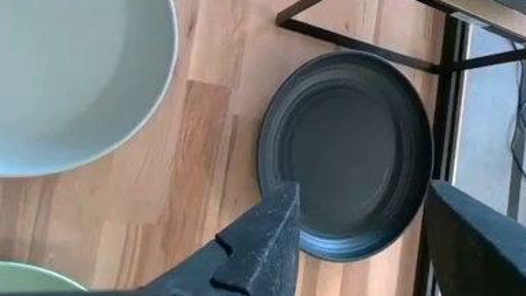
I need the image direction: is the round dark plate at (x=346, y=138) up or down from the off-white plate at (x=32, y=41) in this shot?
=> down
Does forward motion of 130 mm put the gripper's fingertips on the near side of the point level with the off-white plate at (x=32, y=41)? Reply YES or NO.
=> YES
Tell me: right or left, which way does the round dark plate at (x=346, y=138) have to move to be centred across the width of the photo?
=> left
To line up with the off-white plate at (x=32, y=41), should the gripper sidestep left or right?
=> left
